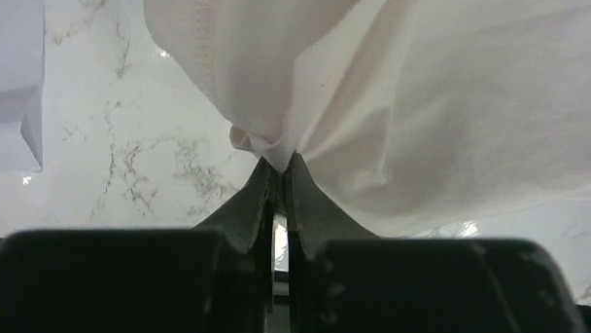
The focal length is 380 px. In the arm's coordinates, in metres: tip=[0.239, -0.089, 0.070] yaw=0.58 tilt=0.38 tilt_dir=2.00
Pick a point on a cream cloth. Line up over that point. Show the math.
Cream cloth: pixel (391, 30)
Spot straight below the gripper: (275, 96)
Gap right in the picture ≈ 0.055 m
Gap up in the picture ≈ 0.036 m
Picture right, in the arm's axes = (cos(yaw), sin(yaw)) = (cos(0.58), sin(0.58)) = (0.836, 0.548)
Picture up, in the arm's axes = (-sin(yaw), cos(yaw)) = (-0.548, 0.836)
Move = gap right * picture right + gap up * picture up = 0.055 * (0.836, 0.548) + 0.036 * (-0.548, 0.836) = (0.026, 0.060) m
Goal = tip + move = (0.239, -0.089) + (0.026, 0.060) = (0.265, -0.029) m
Length of the move = sqrt(0.026^2 + 0.060^2) = 0.065 m
Lined up before moving (within 0.02 m)? 0.065 >= 0.02, so no
